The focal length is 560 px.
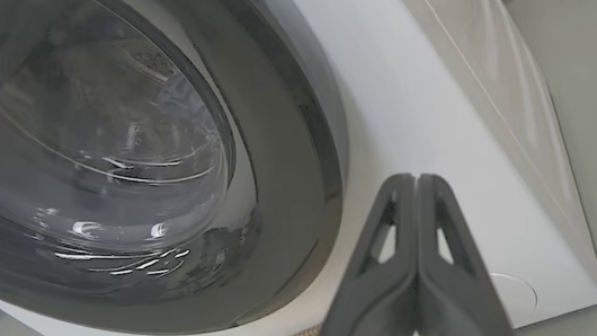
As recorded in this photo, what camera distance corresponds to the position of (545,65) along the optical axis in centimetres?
81.0

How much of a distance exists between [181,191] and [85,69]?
129mm

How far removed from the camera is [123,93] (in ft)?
1.59

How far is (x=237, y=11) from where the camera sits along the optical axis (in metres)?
0.32

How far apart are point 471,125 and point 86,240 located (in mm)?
372

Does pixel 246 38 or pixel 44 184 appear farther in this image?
pixel 44 184

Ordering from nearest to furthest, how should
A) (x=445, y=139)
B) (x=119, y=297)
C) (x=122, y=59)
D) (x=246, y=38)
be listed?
(x=246, y=38)
(x=445, y=139)
(x=122, y=59)
(x=119, y=297)

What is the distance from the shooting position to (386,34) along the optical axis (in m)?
0.35

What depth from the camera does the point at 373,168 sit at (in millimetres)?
429

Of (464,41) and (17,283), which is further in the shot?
(17,283)

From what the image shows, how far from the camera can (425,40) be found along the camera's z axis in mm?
347

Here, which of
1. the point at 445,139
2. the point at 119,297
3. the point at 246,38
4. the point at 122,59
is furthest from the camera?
the point at 119,297

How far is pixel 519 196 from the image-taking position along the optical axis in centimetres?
41.7

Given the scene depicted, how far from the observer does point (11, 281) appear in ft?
1.88

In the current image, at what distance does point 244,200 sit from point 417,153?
0.13 meters

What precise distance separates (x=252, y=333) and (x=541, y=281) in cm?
30.3

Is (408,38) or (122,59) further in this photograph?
(122,59)

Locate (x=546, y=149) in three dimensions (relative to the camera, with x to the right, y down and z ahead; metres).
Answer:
(0.252, -0.016, 0.529)

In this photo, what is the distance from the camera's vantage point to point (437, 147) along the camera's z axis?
40.1 centimetres

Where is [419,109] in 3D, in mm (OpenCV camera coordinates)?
(86, -40, 383)

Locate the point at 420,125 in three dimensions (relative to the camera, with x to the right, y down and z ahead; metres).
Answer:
(0.089, -0.030, 0.392)

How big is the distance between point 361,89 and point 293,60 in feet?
0.23

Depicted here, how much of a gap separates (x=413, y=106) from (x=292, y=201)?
0.11 metres
